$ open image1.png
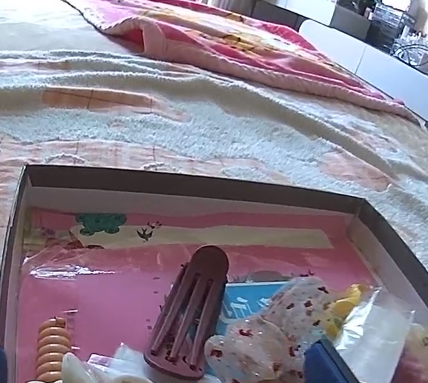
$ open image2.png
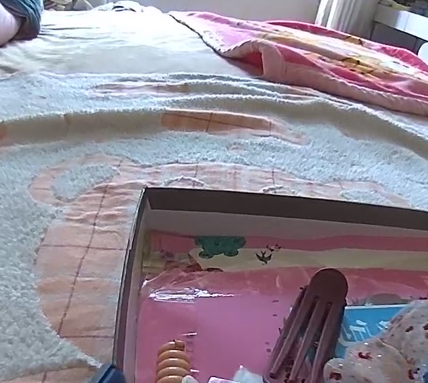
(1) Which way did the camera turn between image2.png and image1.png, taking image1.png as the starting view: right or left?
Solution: Left
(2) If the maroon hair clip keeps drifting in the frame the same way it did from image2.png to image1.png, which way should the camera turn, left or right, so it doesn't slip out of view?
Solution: Left
